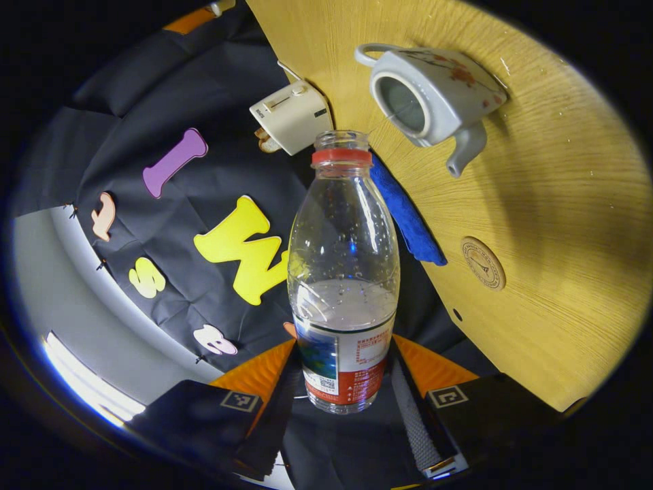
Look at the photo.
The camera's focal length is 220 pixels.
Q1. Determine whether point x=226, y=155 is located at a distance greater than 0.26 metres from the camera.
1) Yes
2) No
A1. 1)

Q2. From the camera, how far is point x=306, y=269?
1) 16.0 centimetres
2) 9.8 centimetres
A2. 2)

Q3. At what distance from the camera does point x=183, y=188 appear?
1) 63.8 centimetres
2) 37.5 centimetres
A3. 1)

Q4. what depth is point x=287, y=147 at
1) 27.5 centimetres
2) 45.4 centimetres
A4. 2)

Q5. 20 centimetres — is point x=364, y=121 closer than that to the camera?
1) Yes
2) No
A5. 2)

